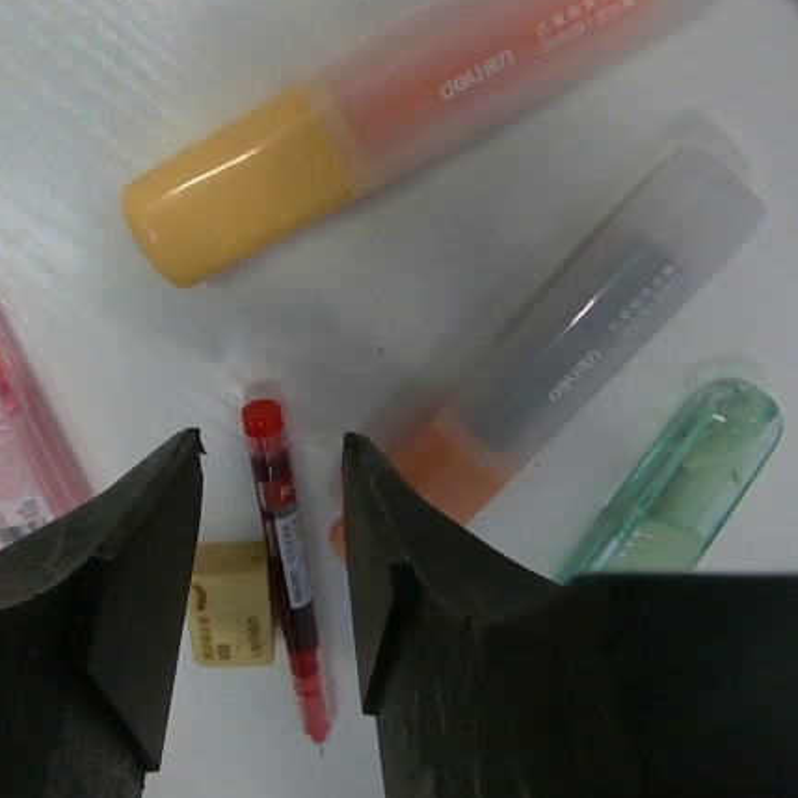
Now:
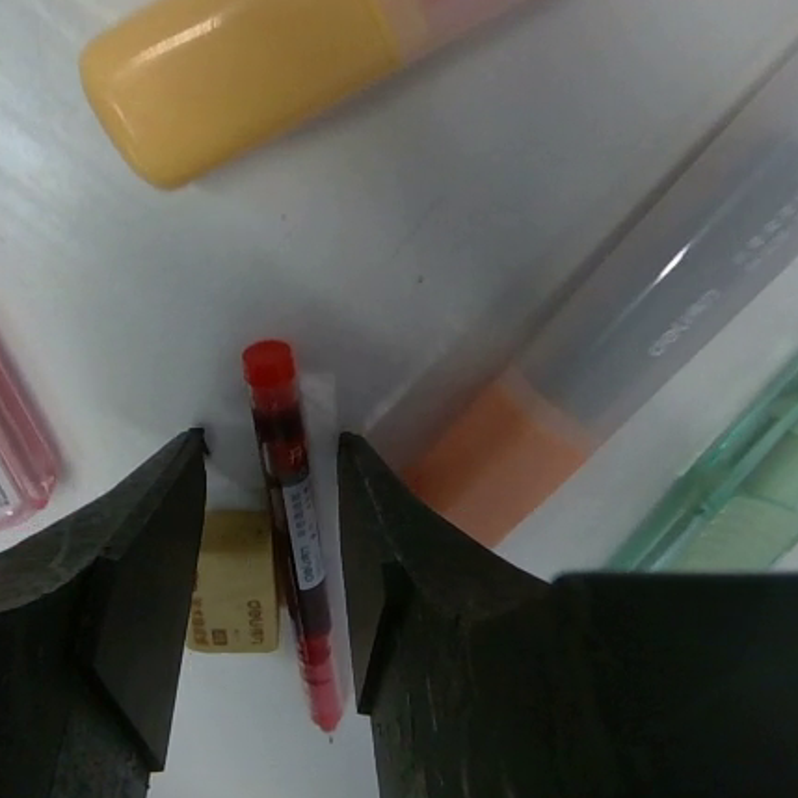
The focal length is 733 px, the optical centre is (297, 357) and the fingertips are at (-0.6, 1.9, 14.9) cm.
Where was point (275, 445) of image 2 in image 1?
[269, 483]
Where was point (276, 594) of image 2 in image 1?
[271, 613]
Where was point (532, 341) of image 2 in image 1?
[462, 390]
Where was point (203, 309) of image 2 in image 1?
[210, 376]
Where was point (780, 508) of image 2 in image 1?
[681, 530]
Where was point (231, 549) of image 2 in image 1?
[232, 573]
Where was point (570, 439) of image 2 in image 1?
[490, 468]
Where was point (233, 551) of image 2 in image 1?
[234, 574]
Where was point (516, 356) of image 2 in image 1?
[449, 399]
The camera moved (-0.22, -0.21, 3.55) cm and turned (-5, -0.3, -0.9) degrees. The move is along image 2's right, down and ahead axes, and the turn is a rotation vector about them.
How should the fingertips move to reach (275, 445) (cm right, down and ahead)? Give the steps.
Same point in image 1: (269, 483)
Lens distortion: small
Corrected for the turn = (269, 483) rotated by (5, 0.3, 0.9) degrees = (272, 418)
Parallax in y = 418 - 445 = -27 px
Pixels from centre = 418 - 357 = 61 px
Depth = (focal length · move down - pixels from centre · move ahead) / parallax = (733 · (-0.21) - 61 · 3.55) / (-27) = (-153.93 - 216.55) / (-27) = -370.48 / (-27) = 13.7 cm
Right of the camera = (x - centre x) · depth / focal length = (275 - 297) · 13.7 / 733 = -0.4 cm
Down from the camera = (y - centre y) · depth / focal length = (445 - 357) · 13.7 / 733 = 1.6 cm
From the fingertips = (right, down, depth) - fingertips = (-0.4, 1.6, 13.7) - (-0.6, 1.9, 14.9) = (0.2, -0.3, -1.2) cm
Between the fingers? maybe
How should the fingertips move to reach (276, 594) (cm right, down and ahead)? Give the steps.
Same point in image 1: (271, 613)
Lens distortion: small
Corrected for the turn = (271, 613) rotated by (5, 0.3, 0.9) degrees = (272, 543)
Parallax in y = 543 - 594 = -51 px
Pixels from centre = 543 - 357 = 186 px
Depth = (focal length · move down - pixels from centre · move ahead) / parallax = (733 · (-0.21) - 186 · 3.55) / (-51) = (-153.93 - 660.3) / (-51) = -814.23 / (-51) = 16.0 cm
Right of the camera = (x - centre x) · depth / focal length = (276 - 297) · 16.0 / 733 = -0.5 cm
Down from the camera = (y - centre y) · depth / focal length = (594 - 357) · 16.0 / 733 = 5.2 cm
From the fingertips = (right, down, depth) - fingertips = (-0.5, 5.2, 16.0) - (-0.6, 1.9, 14.9) = (0.1, 3.3, 1.1) cm
Between the fingers? no
